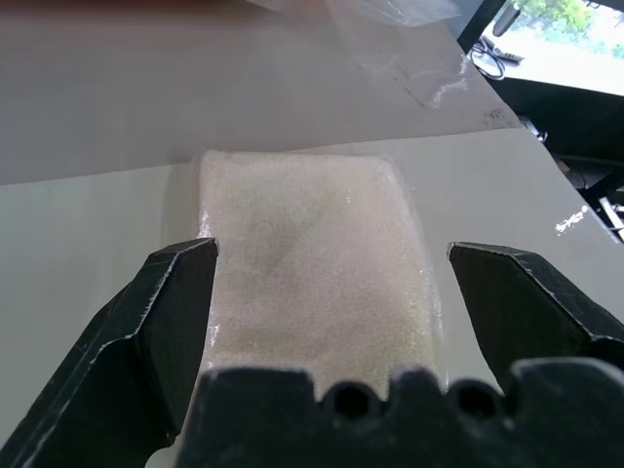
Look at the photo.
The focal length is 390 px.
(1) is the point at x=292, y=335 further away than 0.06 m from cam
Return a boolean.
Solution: True
